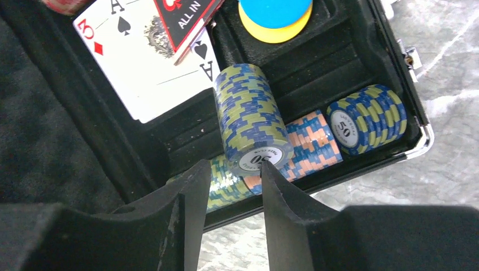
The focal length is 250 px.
### Is the yellow disc at x=268, y=35 left or right of the gripper, and by how much?
1: right by 2 centimetres 2: left by 2 centimetres
1: right by 2 centimetres

### How far is the blue disc at x=273, y=13 from the end of the gripper fingers?
1: 2 centimetres 2: 5 centimetres 3: 10 centimetres 4: 3 centimetres
3: 10 centimetres

### tcp to the yellow disc at x=268, y=35 along the approach axis, how far
1: 1 centimetre 2: 8 centimetres 3: 2 centimetres 4: 4 centimetres
2: 8 centimetres

